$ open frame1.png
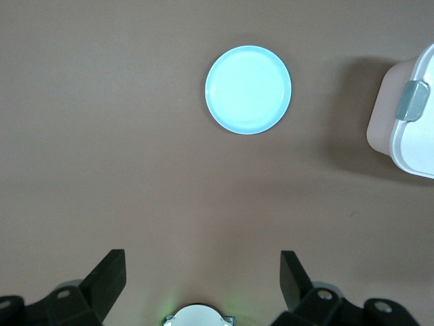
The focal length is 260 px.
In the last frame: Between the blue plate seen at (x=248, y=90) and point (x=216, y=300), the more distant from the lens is point (x=216, y=300).
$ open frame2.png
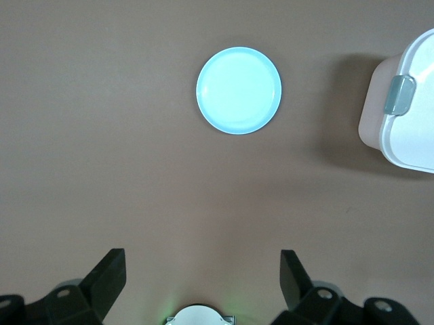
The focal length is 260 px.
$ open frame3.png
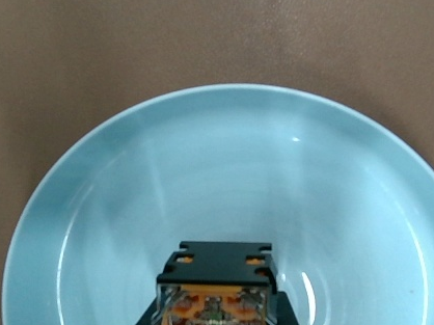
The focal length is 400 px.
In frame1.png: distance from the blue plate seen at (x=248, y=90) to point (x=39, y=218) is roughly 0.604 metres
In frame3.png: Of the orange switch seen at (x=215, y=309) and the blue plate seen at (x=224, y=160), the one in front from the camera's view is the orange switch.
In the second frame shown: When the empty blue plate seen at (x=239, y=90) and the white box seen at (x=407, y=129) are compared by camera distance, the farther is the empty blue plate.
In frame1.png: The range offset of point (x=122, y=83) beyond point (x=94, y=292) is 0.468 metres.
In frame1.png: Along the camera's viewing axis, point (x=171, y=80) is 0.581 metres out.
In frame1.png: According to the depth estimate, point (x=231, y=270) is 0.683 metres from the camera.
